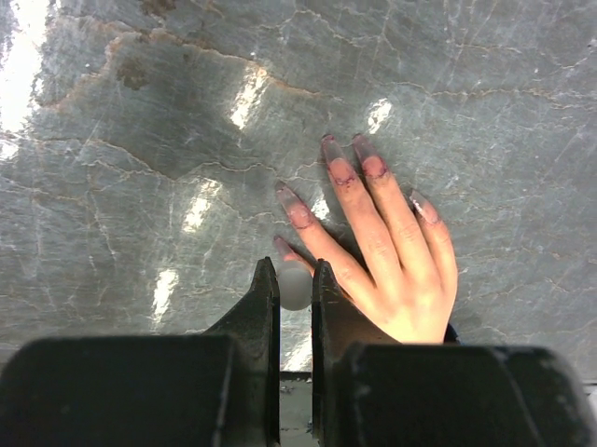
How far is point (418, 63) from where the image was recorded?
173 millimetres

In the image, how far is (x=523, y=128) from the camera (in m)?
0.223

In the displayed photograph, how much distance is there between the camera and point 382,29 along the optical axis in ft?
0.516

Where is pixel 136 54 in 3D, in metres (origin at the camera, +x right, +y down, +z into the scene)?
(-0.060, -0.061, 0.130)

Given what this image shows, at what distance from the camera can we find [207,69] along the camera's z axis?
142 mm

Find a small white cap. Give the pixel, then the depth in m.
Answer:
[295, 289], 0.135 m

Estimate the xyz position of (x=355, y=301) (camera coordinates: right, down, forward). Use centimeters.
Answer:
(3.0, 4.5, 21.4)

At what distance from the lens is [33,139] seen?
0.133 metres

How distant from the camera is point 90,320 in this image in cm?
18.6

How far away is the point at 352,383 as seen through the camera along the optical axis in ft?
0.144

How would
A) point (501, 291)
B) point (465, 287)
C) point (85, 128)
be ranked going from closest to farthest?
point (85, 128) < point (465, 287) < point (501, 291)

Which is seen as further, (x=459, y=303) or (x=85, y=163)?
(x=459, y=303)

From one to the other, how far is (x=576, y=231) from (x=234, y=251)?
0.999 ft

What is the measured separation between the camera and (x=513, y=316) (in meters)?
0.369

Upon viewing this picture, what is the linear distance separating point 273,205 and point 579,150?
0.226 meters

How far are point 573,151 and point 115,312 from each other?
1.019 ft

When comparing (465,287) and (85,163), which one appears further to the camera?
(465,287)

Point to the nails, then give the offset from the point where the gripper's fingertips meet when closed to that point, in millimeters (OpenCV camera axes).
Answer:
[366, 156], offset (33, -53, 35)

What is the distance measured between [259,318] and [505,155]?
0.681 feet
